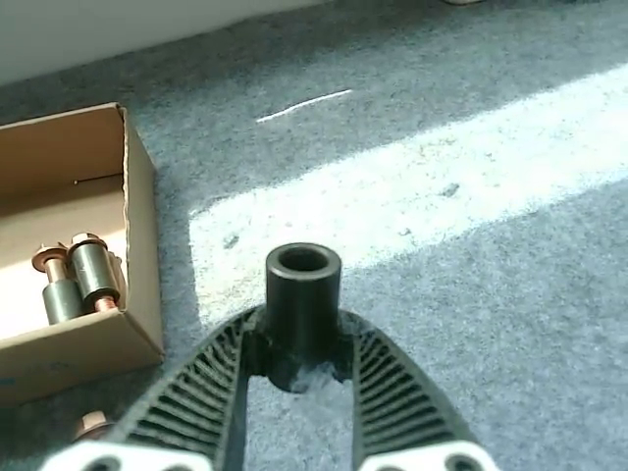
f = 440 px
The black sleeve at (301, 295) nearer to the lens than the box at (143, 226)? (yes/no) Yes.
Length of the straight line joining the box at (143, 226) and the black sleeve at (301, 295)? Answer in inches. 6.8 in.
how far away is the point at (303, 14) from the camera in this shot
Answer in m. 0.435 m.
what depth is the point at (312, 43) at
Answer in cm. 40.1 cm.
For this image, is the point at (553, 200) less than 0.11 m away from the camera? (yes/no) No.
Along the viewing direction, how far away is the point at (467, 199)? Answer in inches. 10.9 in.
